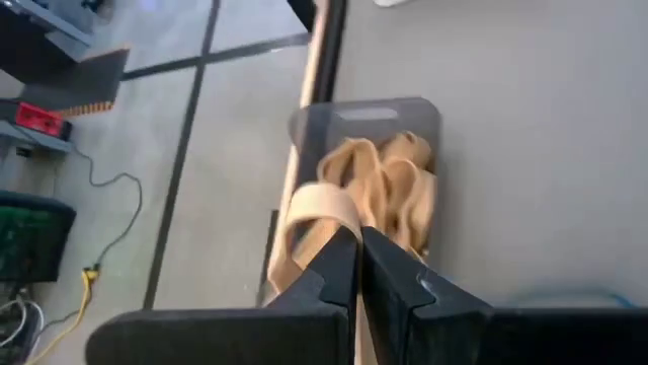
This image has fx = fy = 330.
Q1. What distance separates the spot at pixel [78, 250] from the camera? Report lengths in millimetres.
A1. 1979 millimetres.

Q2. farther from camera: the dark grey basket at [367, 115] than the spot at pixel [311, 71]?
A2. Nope.

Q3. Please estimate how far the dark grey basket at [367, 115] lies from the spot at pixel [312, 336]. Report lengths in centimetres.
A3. 26.9 centimetres.

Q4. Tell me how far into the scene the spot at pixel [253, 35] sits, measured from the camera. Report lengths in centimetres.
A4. 173.1 centimetres.

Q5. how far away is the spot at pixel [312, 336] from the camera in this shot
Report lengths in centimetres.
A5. 3.6 centimetres.

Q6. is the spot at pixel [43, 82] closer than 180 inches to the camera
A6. Yep.

